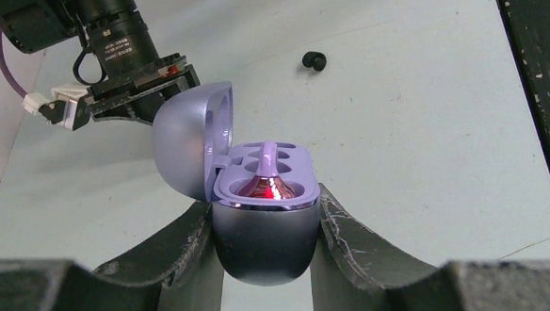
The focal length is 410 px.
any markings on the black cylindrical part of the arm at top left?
small pale printed text

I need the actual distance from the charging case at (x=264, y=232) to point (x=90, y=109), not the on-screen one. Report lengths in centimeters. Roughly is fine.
Roughly 36 cm in a straight line.

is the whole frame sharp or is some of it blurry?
The middle is fairly clear, but the nearest gripper parts along the bottom edge are blurry.

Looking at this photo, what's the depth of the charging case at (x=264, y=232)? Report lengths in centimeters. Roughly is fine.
Roughly 10 cm from the viewpoint.

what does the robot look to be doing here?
It looks to be handling a small open case with its gripper, with another arm nearby.

